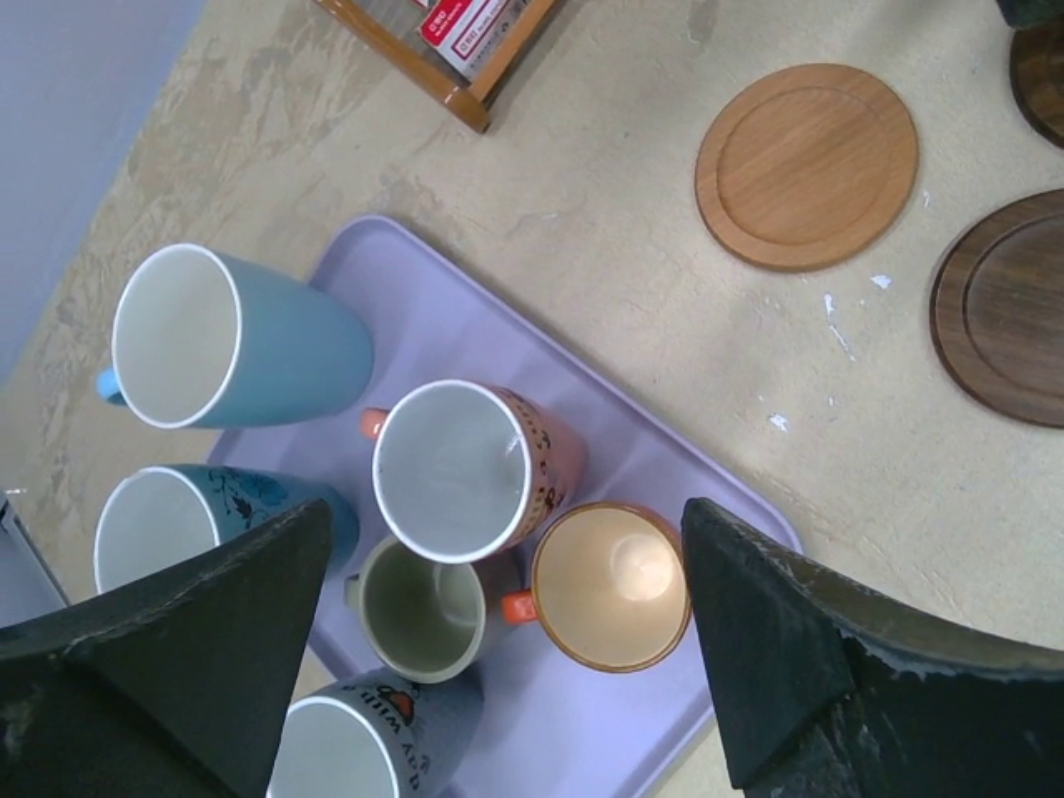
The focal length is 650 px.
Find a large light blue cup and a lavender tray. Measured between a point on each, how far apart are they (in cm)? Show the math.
Large light blue cup: pixel (275, 373), depth ≈ 28.8 cm
Lavender tray: pixel (567, 730), depth ≈ 30.8 cm
Difference in the image plane ≈ 21.5 cm
Depth difference = 30.8 - 28.8 = 2.0 cm
Total distance = √(difference in the image plane² + depth difference²) = √(21.5² + 2.0²) = 21.6 cm
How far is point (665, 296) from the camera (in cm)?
30.4
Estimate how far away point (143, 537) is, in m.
0.306
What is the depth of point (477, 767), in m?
0.326
